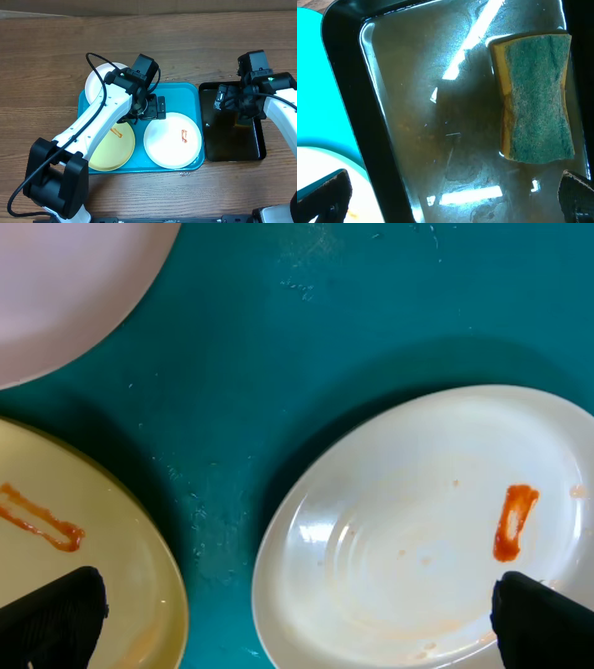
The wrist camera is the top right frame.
How far do the fingertips need to slide left or right to match up with the green-topped sponge at x=535, y=99? -> 0.060 m right
How far must the jaws travel forward to reach the level of the green-topped sponge at x=535, y=99? -> approximately 0.074 m
For the green-topped sponge at x=535, y=99, give the up-or-down offset from the gripper's boresight in the wrist image. -> 0.007 m up
